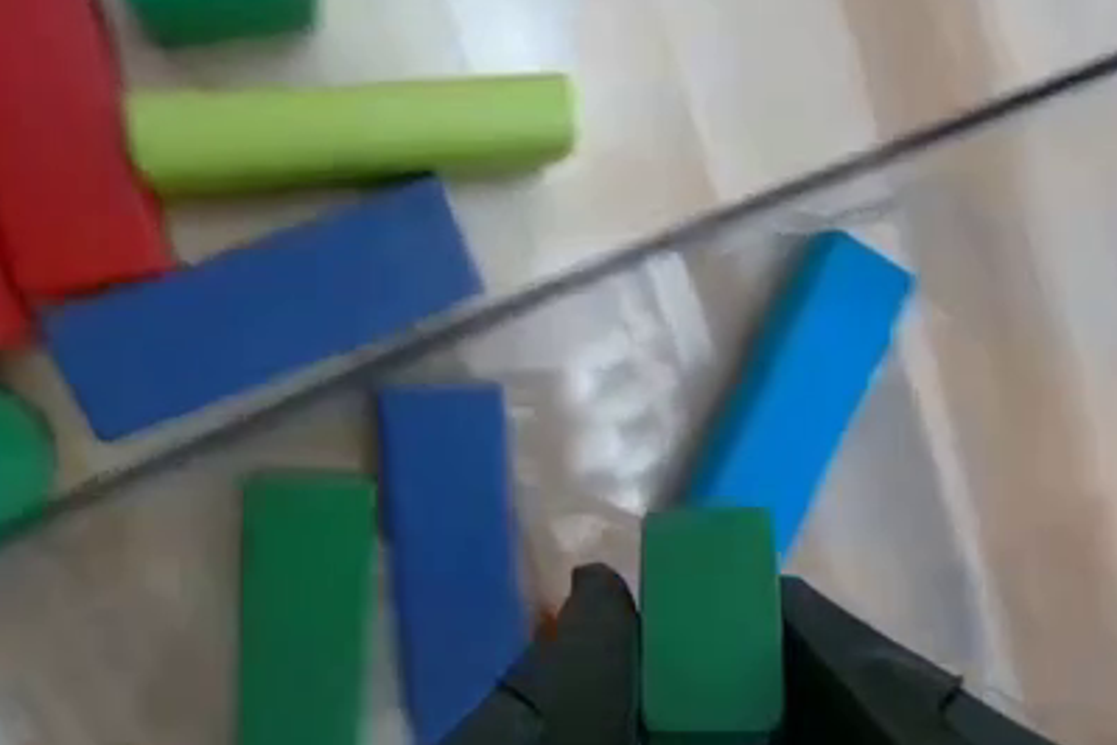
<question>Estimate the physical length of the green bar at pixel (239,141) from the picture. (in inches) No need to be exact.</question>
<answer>I make the green bar at pixel (239,141) about 3 inches.</answer>
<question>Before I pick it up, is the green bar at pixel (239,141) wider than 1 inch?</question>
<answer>no</answer>
